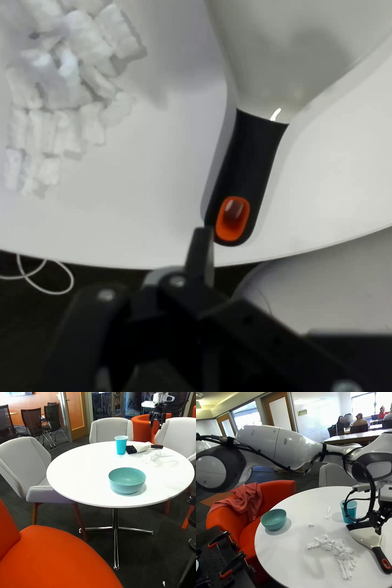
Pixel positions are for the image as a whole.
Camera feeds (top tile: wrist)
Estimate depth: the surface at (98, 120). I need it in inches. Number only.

11.7

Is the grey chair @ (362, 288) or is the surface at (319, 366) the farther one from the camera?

grey chair @ (362, 288)

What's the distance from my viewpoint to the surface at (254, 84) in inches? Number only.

10.9

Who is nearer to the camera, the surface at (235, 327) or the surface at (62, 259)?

surface at (235, 327)

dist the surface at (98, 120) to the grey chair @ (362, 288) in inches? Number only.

21.4

